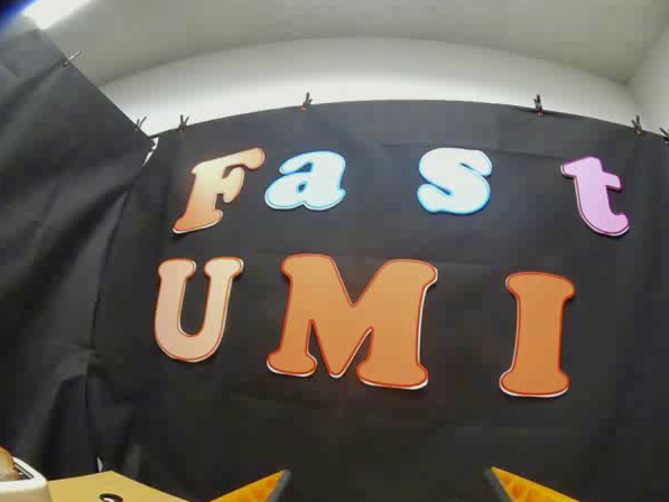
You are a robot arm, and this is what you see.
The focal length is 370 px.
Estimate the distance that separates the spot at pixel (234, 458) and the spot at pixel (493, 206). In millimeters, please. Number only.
931
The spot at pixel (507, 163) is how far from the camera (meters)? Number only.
0.872
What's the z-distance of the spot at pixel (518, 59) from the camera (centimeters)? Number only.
116.0
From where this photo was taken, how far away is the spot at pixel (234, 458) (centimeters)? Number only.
71.5
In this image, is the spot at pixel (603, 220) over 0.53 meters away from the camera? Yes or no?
Yes.
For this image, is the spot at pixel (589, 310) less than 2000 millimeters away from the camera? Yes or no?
Yes.
